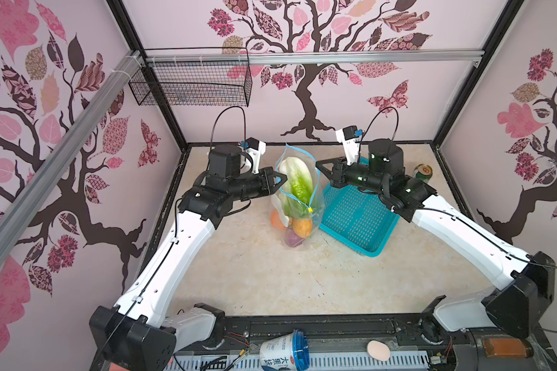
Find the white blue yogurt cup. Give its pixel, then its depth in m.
(292, 350), 0.654 m
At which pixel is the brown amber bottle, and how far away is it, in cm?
(493, 347), 69.7 cm
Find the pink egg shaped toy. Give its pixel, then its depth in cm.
(380, 351), 71.7 cm
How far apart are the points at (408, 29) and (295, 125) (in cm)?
57.0
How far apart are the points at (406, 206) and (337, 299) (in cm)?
44.5
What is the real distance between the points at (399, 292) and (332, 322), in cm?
22.7
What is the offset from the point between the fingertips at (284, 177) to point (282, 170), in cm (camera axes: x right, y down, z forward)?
-0.8, -1.9, 4.2
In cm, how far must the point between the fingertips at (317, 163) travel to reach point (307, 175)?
6.1
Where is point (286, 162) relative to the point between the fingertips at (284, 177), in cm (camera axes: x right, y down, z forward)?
0.2, -4.3, 5.2
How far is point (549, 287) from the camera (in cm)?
43.6
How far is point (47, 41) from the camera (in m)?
0.603
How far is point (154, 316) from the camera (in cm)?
40.2
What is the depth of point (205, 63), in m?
0.930
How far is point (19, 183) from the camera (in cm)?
54.2
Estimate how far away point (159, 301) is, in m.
0.412
